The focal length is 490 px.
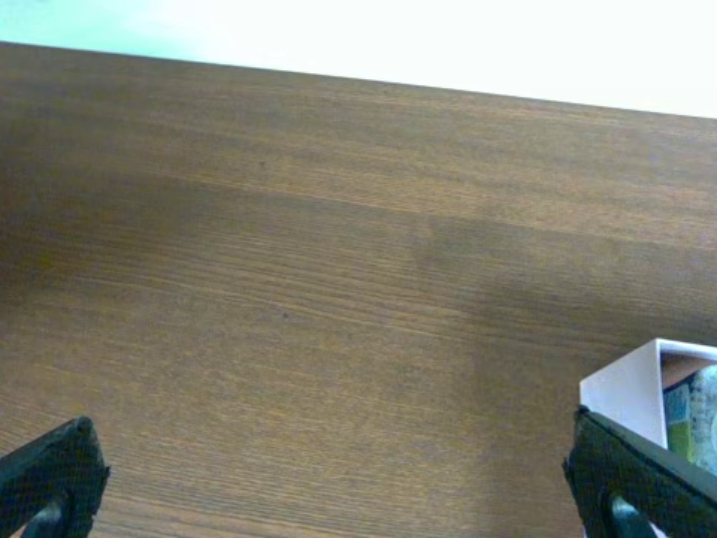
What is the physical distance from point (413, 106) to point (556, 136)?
0.440ft

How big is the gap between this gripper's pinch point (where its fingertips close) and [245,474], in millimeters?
248

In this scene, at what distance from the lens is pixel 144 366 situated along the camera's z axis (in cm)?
34.4

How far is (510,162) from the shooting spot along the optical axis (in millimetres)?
434

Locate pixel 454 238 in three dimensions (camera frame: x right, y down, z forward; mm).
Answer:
(78, -25, 397)

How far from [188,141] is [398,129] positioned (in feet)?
0.636

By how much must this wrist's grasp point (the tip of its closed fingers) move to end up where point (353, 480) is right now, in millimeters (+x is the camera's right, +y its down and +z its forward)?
(1, 102, 216)

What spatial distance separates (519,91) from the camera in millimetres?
470

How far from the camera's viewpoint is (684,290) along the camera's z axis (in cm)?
37.8

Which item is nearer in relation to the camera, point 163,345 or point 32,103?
point 163,345

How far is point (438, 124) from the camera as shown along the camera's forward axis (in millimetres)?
454

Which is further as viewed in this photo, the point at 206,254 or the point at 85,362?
the point at 206,254

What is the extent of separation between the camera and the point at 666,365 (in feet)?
0.839

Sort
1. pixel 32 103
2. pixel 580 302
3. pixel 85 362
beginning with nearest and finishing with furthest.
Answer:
pixel 85 362, pixel 580 302, pixel 32 103

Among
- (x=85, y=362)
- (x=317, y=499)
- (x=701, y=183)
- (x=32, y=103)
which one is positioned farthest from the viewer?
(x=32, y=103)

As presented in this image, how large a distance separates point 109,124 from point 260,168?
0.522 ft

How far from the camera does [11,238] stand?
1.287 ft

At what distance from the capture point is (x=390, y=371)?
34.5 cm

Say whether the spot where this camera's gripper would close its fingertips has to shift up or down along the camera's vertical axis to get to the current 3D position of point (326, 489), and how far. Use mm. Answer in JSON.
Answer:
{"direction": "down", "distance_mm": 107}

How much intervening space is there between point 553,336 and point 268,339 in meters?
0.209

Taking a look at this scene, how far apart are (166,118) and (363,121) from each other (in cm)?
18.8

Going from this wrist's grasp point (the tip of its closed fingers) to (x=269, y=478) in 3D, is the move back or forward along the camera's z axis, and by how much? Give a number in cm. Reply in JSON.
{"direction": "forward", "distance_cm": 21.6}

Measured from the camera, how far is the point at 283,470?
0.313 metres

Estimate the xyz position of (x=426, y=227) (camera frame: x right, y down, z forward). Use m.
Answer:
(0.055, -0.034, 0.401)

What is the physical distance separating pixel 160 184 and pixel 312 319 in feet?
0.615

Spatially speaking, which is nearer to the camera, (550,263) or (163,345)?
(163,345)

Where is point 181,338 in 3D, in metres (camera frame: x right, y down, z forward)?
(-0.131, 0.051, 0.354)
